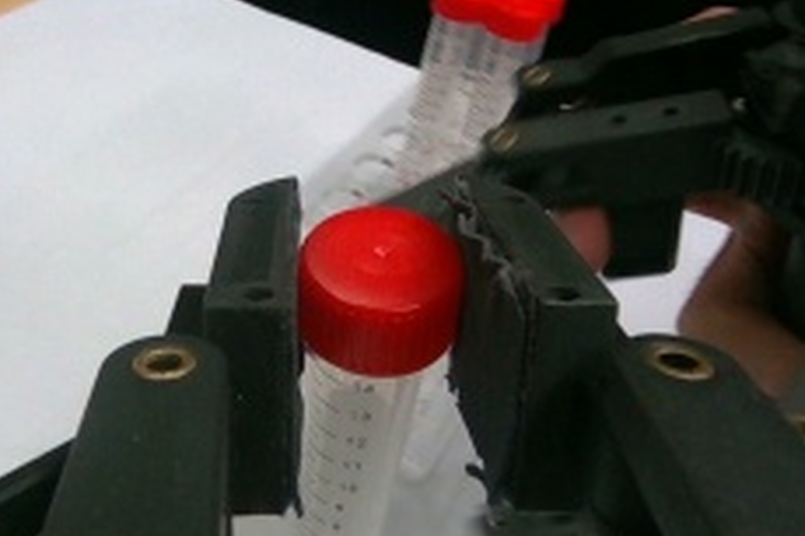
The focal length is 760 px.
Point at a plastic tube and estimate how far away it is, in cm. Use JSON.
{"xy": [351, 380], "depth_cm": 9.4}
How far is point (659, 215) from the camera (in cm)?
16.6
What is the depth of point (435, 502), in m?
0.262
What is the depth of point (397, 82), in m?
0.472
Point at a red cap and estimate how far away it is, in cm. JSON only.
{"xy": [369, 313], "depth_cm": 8.3}
